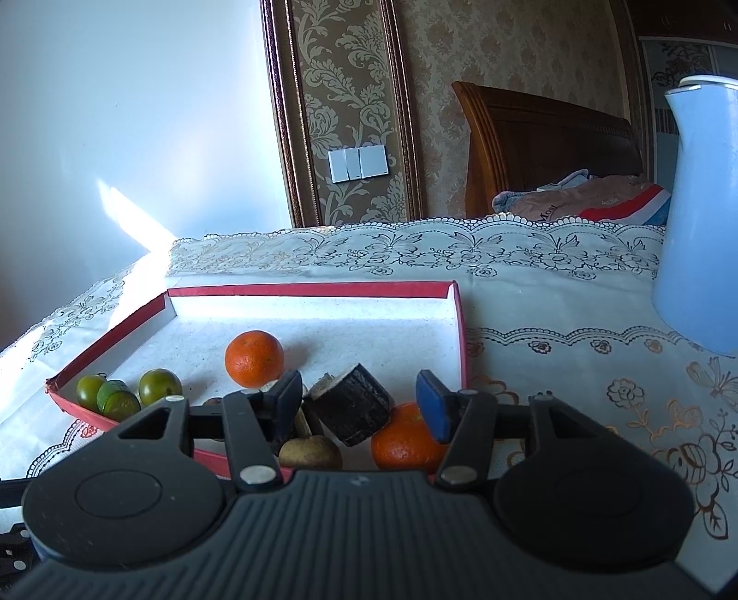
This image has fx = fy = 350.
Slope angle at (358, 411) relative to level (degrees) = 69
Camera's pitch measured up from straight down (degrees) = 63
